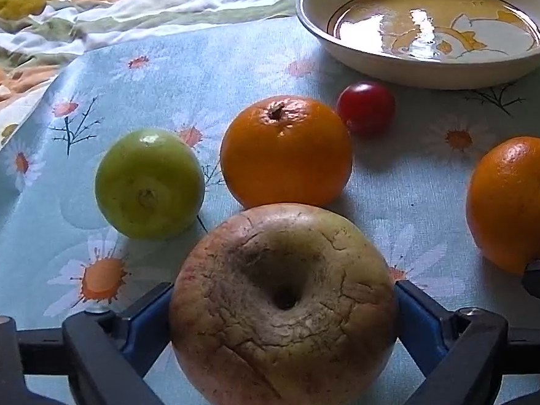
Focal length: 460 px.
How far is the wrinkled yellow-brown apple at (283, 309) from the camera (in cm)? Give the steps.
Real size ≈ 6.5 cm
Edge pixels: (168, 311), (397, 309)
Size in pixels = √((397 - 168)² + (311 - 309)²) = 229 px
Distance = focal length · real size / size in pixels = 460 · 6.5 / 229 = 13.1 cm
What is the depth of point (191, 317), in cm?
12.1
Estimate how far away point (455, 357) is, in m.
0.081
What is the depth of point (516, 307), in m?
0.165
